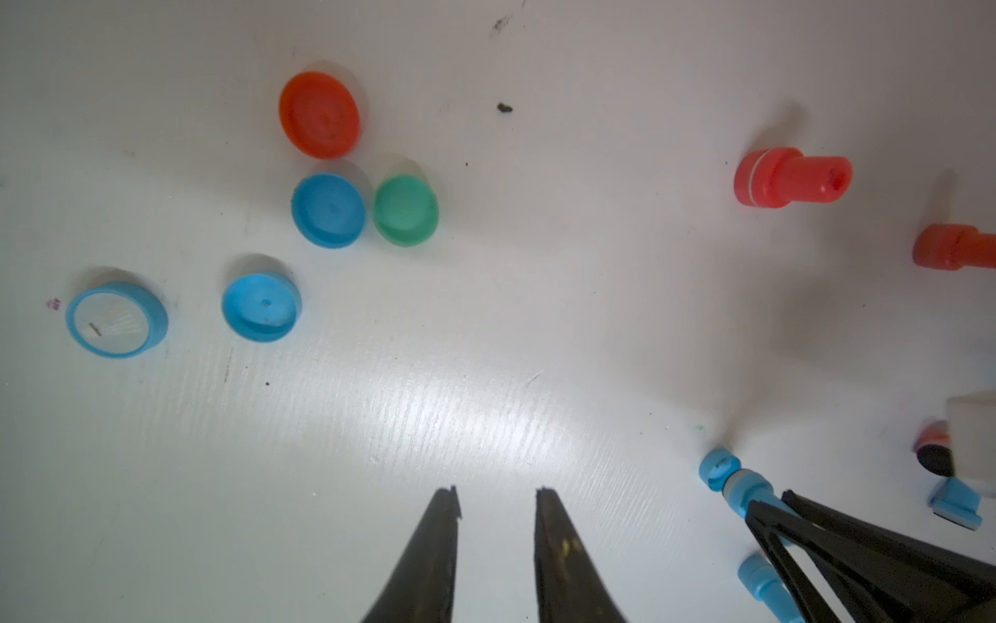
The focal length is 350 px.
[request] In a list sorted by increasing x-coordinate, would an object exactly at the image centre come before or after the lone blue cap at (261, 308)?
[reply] after
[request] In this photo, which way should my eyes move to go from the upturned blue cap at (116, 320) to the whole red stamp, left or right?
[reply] right
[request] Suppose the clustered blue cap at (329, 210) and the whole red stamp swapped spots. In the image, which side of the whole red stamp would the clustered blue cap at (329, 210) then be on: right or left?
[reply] right
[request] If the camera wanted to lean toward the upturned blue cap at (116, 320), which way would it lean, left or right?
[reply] left
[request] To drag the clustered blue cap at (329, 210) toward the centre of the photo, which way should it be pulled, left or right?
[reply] right
